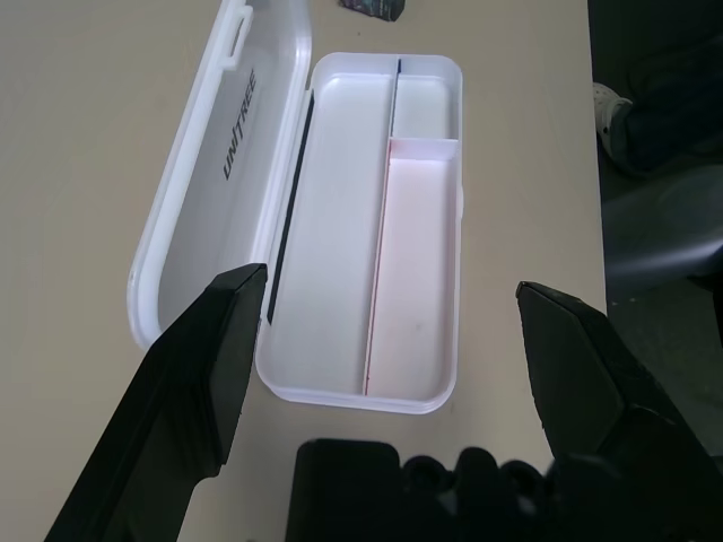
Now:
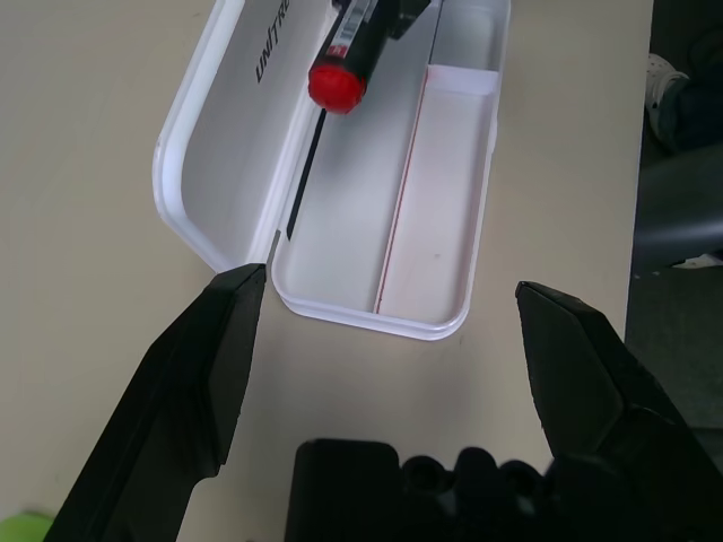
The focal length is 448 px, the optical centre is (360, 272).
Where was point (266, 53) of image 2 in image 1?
[232, 151]
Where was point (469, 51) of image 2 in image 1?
[427, 120]
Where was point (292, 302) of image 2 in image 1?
[278, 389]
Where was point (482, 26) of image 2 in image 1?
[437, 96]
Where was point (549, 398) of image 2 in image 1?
on the gripper
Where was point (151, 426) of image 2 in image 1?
on the gripper
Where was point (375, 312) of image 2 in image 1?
[363, 394]
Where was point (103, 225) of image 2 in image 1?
[78, 327]
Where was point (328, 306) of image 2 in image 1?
[315, 393]
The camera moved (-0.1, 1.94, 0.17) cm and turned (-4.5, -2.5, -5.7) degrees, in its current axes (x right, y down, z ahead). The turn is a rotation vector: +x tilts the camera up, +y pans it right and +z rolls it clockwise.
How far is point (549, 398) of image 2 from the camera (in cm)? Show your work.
Same point in image 1: it moves with the camera, so can't triangulate
Depth by eye ≈ 10.3 cm
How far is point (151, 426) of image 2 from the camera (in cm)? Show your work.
Same point in image 1: it moves with the camera, so can't triangulate
Depth by eye ≈ 6.9 cm
